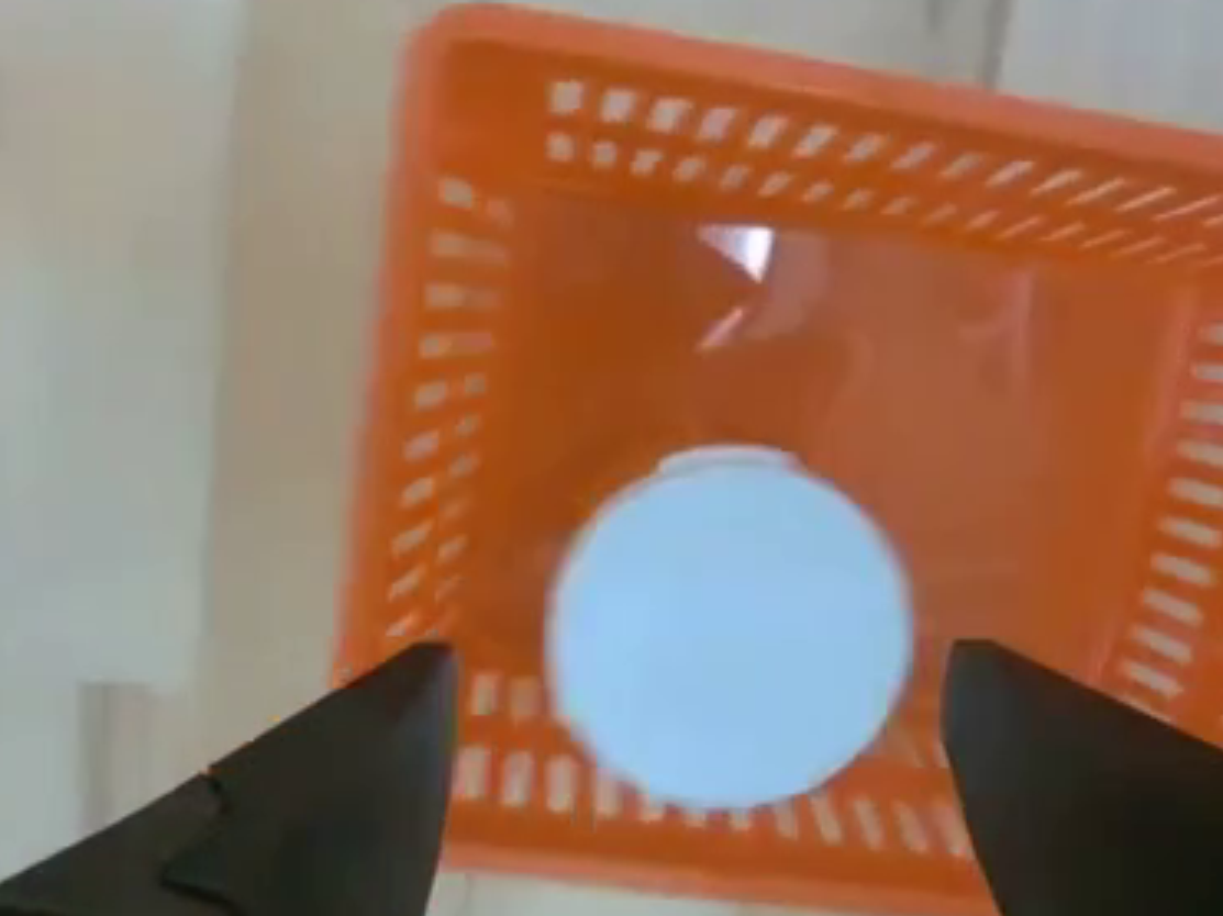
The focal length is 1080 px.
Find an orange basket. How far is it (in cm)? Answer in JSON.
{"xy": [927, 459], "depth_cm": 19.7}
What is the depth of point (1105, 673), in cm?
20.6
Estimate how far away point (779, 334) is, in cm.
19.1
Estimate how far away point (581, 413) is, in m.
0.192
